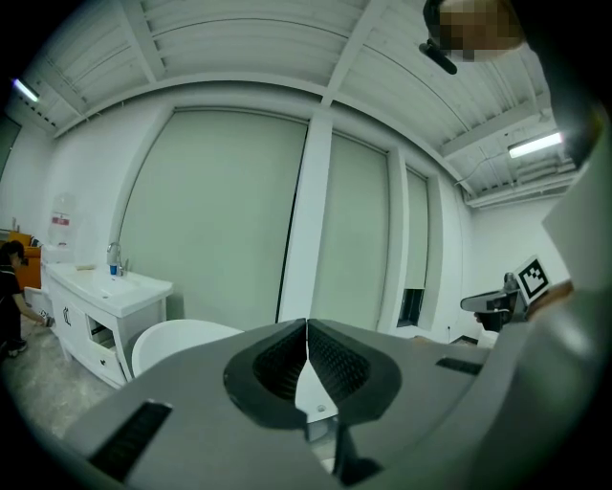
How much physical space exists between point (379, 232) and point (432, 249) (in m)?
1.104

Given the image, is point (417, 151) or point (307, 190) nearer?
point (307, 190)

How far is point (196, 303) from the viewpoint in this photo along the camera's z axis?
3.193 feet

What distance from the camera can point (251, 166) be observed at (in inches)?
45.76

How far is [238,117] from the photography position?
1141mm

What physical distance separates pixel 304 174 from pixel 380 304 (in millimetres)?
1522

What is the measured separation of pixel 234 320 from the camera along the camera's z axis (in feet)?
3.449

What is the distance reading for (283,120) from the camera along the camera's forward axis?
49.90 inches

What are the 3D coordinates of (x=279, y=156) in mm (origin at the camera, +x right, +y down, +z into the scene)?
(-253, -837, 1234)

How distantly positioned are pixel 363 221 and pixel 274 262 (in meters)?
0.968

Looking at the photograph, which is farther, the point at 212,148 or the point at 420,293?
the point at 420,293

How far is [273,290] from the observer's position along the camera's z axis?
1153 millimetres

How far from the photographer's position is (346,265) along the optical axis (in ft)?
4.365

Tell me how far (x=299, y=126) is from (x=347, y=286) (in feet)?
5.715

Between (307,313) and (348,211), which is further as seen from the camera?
(348,211)

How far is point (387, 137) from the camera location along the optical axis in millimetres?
1397

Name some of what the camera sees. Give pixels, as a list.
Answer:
- bathtub [178,341]

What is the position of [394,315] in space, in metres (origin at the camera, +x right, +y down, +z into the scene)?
(0.892, 0.717, 1.247)
